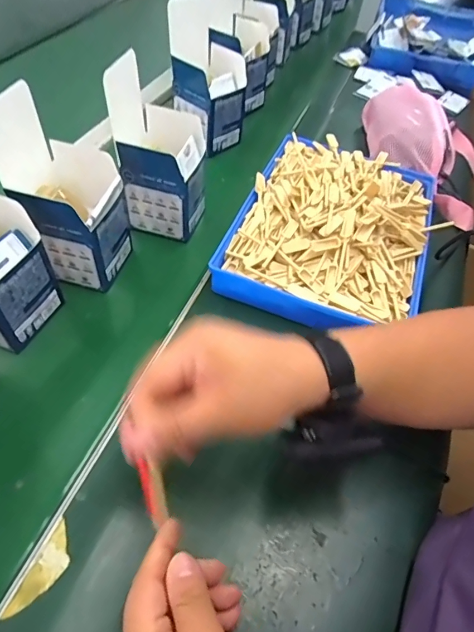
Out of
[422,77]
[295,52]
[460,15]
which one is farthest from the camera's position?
[460,15]

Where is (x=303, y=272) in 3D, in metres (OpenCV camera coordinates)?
(0.076, -0.049, 0.476)

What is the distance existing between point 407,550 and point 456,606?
0.080 meters

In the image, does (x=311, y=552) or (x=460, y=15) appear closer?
(x=311, y=552)

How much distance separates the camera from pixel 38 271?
1.352 ft

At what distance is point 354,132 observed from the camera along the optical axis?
77.2 centimetres

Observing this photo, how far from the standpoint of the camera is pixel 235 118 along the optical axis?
67.2 centimetres

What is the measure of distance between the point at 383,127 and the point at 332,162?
0.209 meters

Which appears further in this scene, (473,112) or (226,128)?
(473,112)

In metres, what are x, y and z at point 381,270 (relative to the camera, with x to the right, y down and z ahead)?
(0.168, -0.053, 0.480)

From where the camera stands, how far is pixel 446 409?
348 millimetres

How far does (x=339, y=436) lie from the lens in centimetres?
28.8

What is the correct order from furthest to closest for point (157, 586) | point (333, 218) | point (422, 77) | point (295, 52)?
point (295, 52) → point (422, 77) → point (333, 218) → point (157, 586)

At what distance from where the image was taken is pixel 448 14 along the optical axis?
1.143m

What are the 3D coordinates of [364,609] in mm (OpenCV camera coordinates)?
(96, 221, 301)

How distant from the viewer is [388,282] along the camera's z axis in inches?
18.56

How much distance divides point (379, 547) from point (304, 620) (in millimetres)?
82

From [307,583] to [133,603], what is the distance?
14.1 cm

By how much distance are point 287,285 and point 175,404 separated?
249 millimetres

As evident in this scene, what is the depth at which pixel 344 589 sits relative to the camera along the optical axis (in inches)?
12.22

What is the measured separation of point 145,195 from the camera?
50.9 centimetres

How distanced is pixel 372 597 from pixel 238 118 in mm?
654
